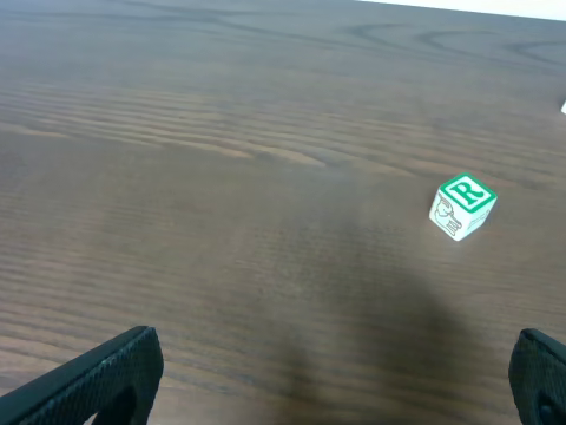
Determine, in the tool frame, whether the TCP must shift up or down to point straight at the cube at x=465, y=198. down
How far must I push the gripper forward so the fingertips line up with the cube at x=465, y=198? 6.5 in
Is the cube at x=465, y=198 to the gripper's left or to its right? right
